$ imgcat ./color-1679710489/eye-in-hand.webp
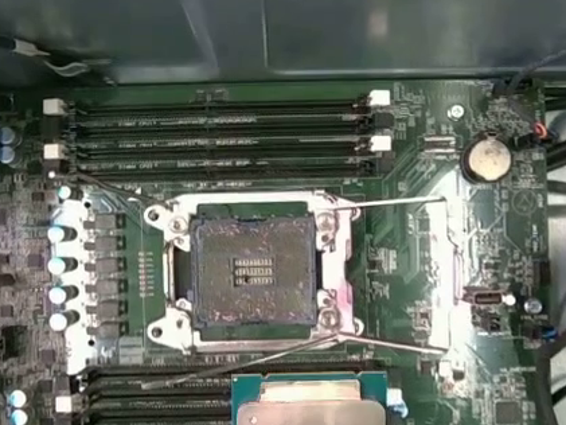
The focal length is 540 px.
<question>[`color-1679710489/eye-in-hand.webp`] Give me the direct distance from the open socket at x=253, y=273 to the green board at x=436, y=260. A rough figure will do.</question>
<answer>9 centimeters.</answer>
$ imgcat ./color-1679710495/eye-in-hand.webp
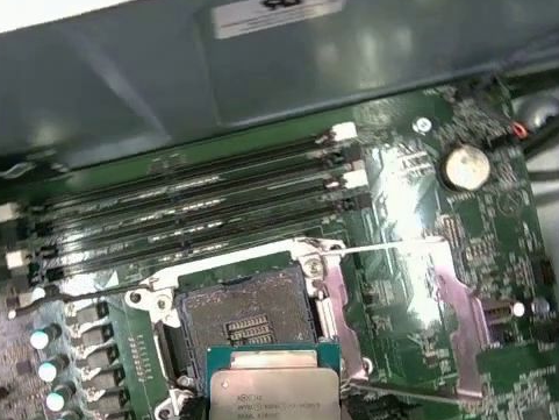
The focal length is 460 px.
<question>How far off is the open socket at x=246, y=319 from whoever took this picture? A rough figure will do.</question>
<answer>21 centimeters.</answer>
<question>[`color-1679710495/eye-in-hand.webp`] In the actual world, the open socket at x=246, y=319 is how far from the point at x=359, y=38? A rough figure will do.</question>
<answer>13 centimeters.</answer>
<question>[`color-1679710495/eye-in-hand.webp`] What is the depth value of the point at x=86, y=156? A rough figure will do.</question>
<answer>20 centimeters.</answer>
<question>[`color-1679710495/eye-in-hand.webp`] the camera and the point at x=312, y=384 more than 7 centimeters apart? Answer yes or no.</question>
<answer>Yes.</answer>
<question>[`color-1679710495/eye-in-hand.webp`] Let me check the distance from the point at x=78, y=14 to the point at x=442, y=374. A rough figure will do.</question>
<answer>21 centimeters.</answer>
